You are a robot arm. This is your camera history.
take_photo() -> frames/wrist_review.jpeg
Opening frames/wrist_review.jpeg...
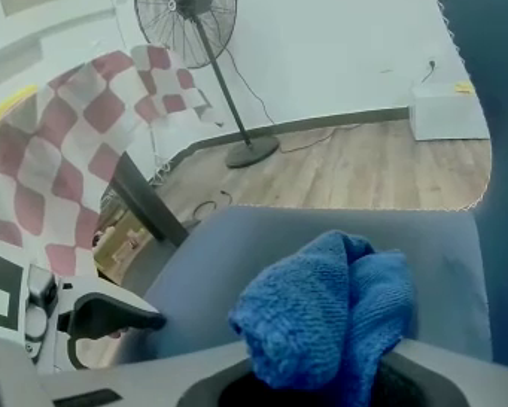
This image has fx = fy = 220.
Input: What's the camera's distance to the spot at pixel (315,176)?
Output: 113.0 cm
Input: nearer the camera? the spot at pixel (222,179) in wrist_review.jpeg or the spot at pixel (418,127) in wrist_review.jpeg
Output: the spot at pixel (418,127) in wrist_review.jpeg
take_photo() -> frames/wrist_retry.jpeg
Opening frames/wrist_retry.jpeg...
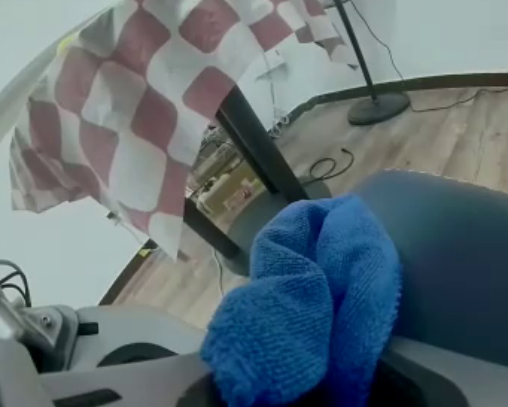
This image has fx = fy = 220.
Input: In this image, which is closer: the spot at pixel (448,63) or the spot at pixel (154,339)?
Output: the spot at pixel (154,339)
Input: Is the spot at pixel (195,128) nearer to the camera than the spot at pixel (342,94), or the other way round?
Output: the spot at pixel (195,128)
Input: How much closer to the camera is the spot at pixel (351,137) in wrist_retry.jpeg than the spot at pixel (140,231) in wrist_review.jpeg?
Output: 31.3 cm
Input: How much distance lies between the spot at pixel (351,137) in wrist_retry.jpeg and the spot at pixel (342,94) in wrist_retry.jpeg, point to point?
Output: 75.8 cm
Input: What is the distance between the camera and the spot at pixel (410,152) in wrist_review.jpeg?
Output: 95.3 cm
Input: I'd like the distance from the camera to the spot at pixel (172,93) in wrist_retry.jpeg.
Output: 31.2 cm
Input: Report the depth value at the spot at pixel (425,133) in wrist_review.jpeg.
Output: 94.5 cm
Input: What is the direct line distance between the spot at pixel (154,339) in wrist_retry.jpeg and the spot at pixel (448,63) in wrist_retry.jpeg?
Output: 163.5 cm
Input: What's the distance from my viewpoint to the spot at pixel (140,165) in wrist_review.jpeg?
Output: 196.5 cm
